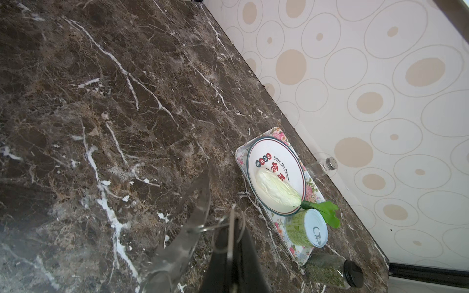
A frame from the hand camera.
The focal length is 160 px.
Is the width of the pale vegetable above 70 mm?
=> No.
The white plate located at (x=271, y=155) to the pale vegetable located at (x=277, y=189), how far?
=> approx 114 mm
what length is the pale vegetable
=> Around 126 mm, longest side.
